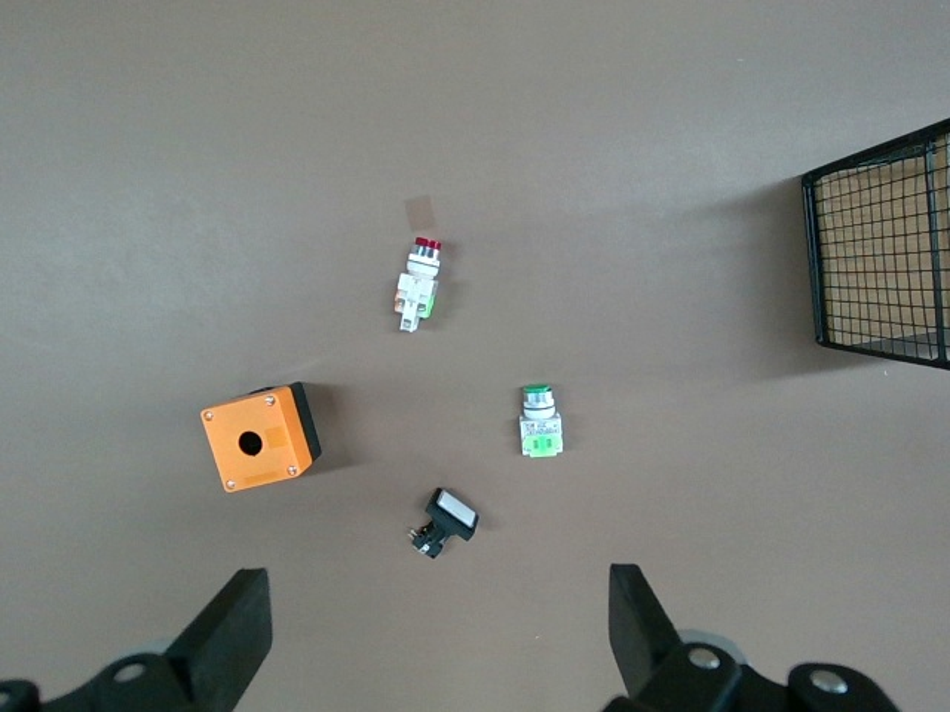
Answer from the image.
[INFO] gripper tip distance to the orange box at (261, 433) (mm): 373
